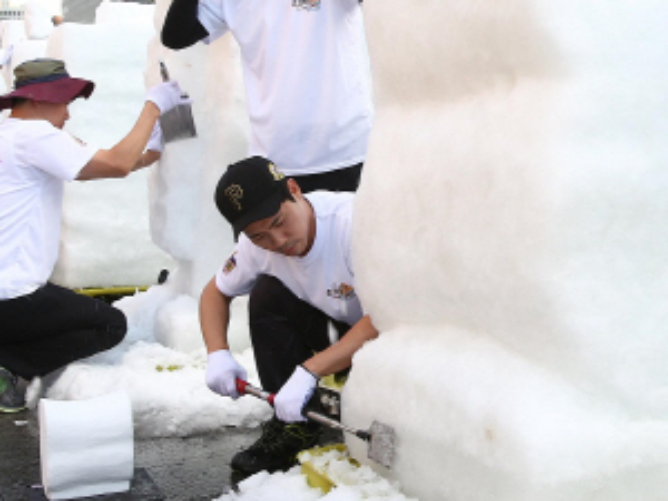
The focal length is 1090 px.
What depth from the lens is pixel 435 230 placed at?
269 cm

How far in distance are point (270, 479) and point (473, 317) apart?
3.00ft

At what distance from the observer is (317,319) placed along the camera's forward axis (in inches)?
144

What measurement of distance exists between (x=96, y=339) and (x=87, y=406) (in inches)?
42.4

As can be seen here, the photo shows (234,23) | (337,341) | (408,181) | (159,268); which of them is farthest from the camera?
(159,268)

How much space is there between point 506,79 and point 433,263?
0.51m

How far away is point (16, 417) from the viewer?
15.0 ft

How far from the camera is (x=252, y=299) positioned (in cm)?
366

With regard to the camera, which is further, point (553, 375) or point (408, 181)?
point (408, 181)

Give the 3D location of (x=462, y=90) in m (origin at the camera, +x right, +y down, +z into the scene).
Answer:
(0.32, -0.40, 2.67)

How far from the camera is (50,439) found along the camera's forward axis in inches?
131

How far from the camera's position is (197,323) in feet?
16.4

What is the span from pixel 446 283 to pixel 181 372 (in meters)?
2.19

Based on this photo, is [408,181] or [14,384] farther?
[14,384]

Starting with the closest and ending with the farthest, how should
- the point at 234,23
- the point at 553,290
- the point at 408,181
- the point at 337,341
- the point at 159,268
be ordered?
the point at 553,290
the point at 408,181
the point at 337,341
the point at 234,23
the point at 159,268

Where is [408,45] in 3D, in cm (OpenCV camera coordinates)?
(20, -54, 285)

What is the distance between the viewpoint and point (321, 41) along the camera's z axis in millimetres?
3975

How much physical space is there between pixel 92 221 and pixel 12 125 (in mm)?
2384

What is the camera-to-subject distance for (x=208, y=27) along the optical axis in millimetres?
4250

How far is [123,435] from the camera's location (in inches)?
134

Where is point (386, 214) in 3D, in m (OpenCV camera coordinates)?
(0.14, -0.10, 2.92)

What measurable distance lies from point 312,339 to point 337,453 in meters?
0.56

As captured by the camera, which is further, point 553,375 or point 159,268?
point 159,268
